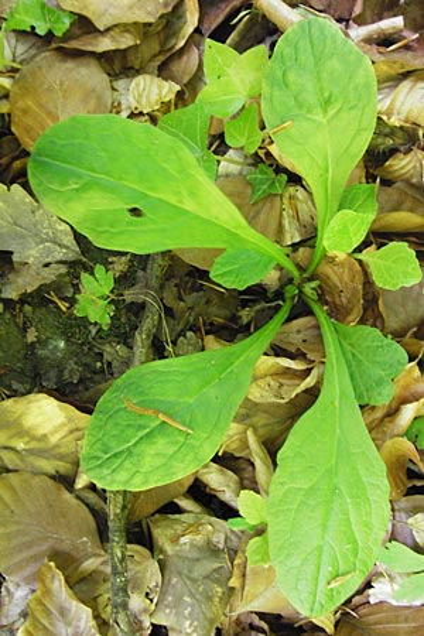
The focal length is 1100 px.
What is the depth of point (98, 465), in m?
0.334
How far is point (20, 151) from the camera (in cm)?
37.7
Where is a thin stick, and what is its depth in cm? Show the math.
Location: (156, 414)
Edges: (125, 402), (191, 430)
Size in pixels = sqrt((191 - 125)**2 + (430 - 402)**2) = 72 px
Actual size ~ 2.2 cm
Depth = focal length * actual size / size in pixels = 1100 * 2.2 / 72 = 33.6 cm
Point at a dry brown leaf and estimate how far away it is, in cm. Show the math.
Location: (55, 93)
Edges: (12, 116), (102, 69)
Size in pixels = sqrt((102 - 12)**2 + (116 - 69)**2) = 102 px
Actual size ~ 3.5 cm
Depth = focal length * actual size / size in pixels = 1100 * 3.5 / 102 = 37.7 cm
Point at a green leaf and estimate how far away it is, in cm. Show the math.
Location: (327, 493)
Edges: (318, 615), (321, 310)
Size in pixels = sqrt((321 - 318)**2 + (615 - 310)**2) = 305 px
Actual size ~ 9.3 cm
Depth = focal length * actual size / size in pixels = 1100 * 9.3 / 305 = 33.5 cm
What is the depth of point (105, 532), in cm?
37.2
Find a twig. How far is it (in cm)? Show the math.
Location: (149, 310)
Edges: (139, 363), (160, 253)
Size in pixels = sqrt((160 - 139)**2 + (363 - 253)**2) = 112 px
Actual size ~ 3.8 cm
Depth = focal length * actual size / size in pixels = 1100 * 3.8 / 112 = 37.3 cm
